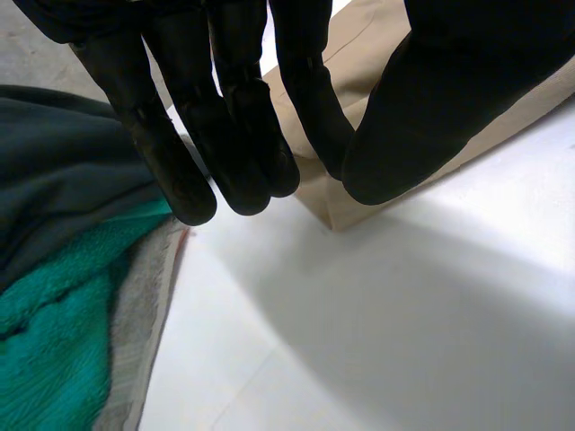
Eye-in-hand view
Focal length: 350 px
So how far is the green towel at [54, 341] from the point at [349, 338], in inches? Leave out the unit.
Answer:
6
With the green towel at [54, 341] as zero, what's the depth of the point at [140, 275], in inches? Leave out the unit.
Answer:
2
Need depth of the point at [523, 213] from the camera. Answer in inches. Leave out the unit.
Answer:
6
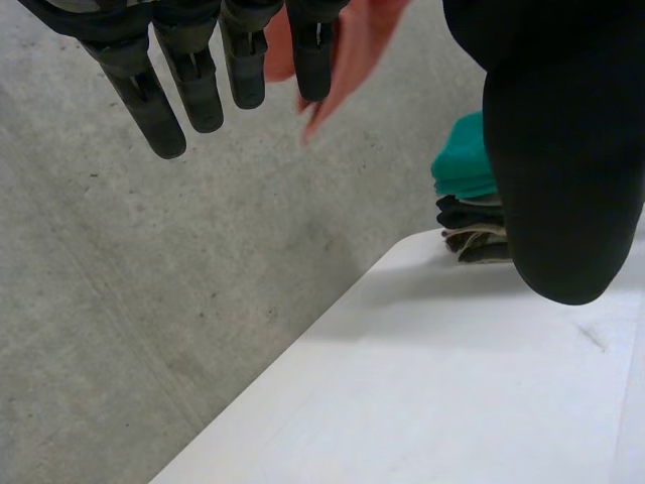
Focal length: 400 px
So how far is the point at [558, 337] from the point at [299, 203], in inches? Leave out the unit.
Answer:
22
With the point at [180, 236] as zero, what's the depth of the point at [299, 203], in inches? Leave out the unit.
Answer:
7
Need depth of the point at [309, 444] from the camera. Answer in inches. Leave out the unit.
Answer:
18
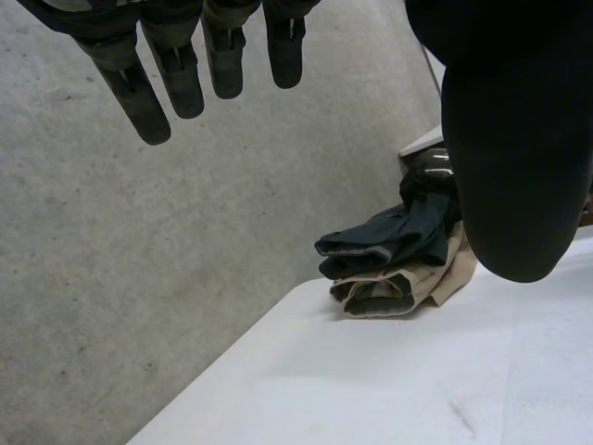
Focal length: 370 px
So how far is the tan garment at [412, 290] from the point at [306, 113], in inches? Leave out the unit.
Answer:
33
With the point at [393, 289] as zero, what's the depth of the point at [356, 124], in inches? Leave out the unit.
Answer:
35
Need depth of the tan garment at [412, 290] from the camera. Answer in inches. Leave out the unit.
Answer:
21
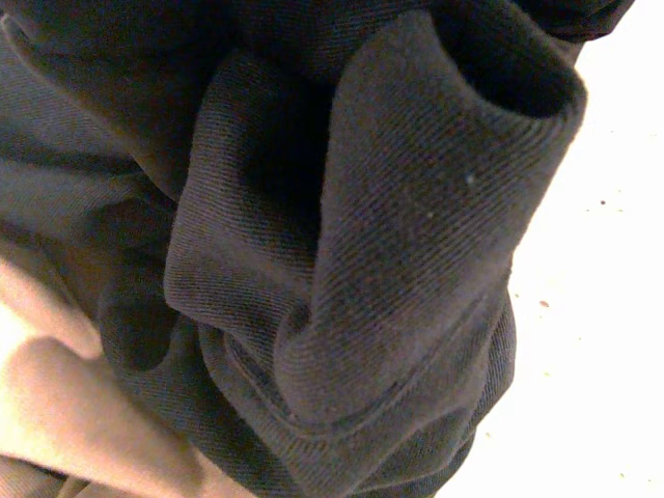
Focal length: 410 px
So how far is the point at [501, 409] from the point at [566, 218], in inches? Leave out the unit.
Answer:
10
Need depth of the point at [501, 409] from the camera. Answer in inches. Leave out the unit.
Answer:
19
